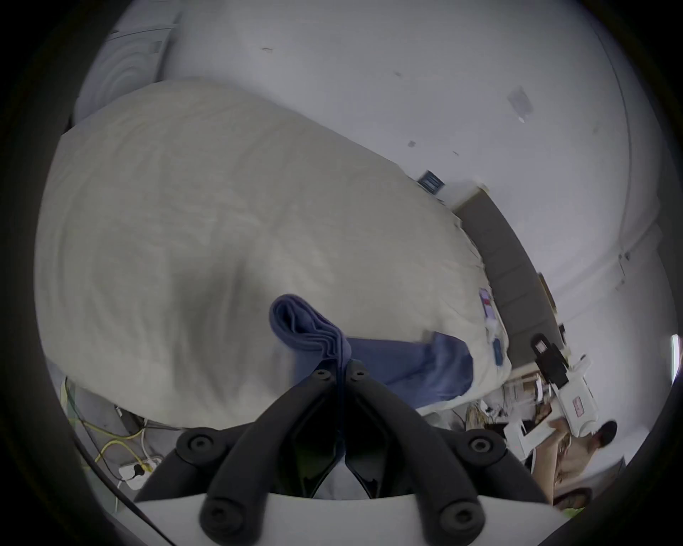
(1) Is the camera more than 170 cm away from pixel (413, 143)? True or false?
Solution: false
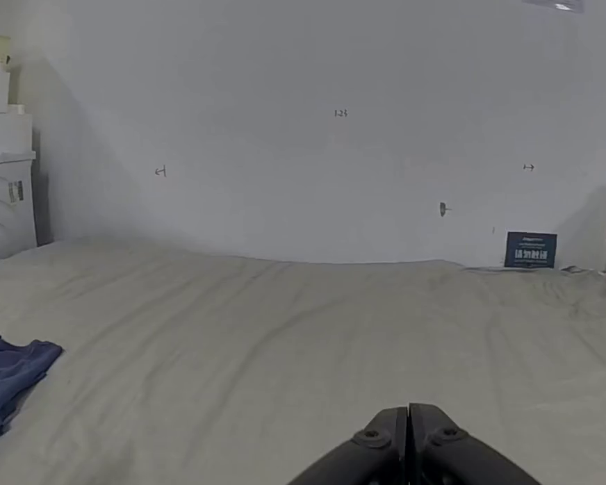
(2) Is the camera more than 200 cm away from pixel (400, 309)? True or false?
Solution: false
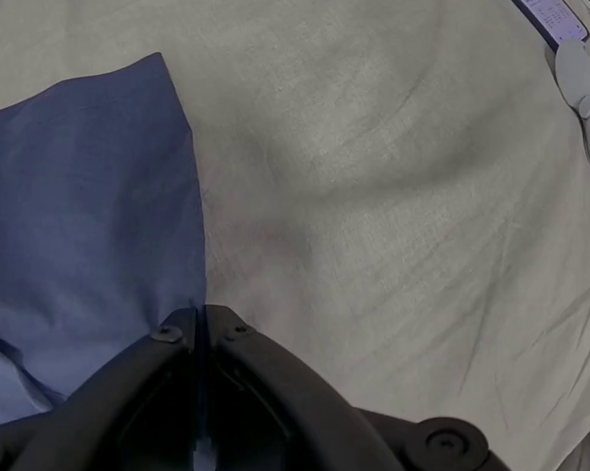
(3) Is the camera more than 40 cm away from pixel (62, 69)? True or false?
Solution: false
